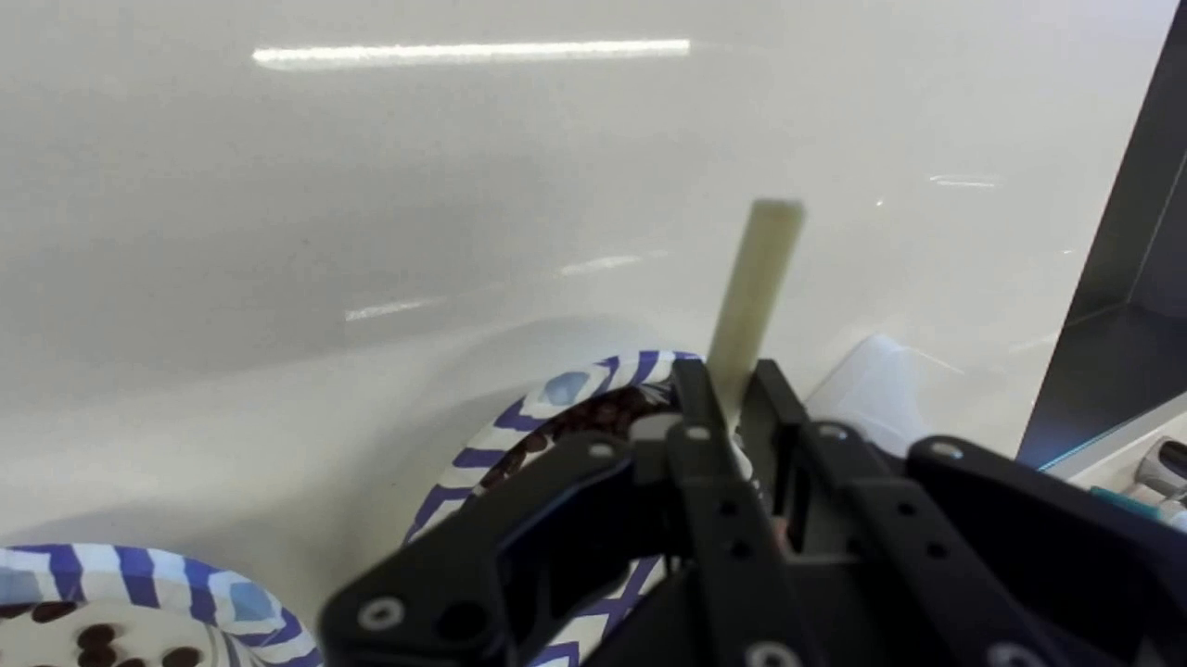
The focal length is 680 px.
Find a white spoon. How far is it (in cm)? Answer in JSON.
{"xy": [757, 286], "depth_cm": 15.0}
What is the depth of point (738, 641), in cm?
7.1
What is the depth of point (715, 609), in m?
0.075
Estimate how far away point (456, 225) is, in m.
0.199
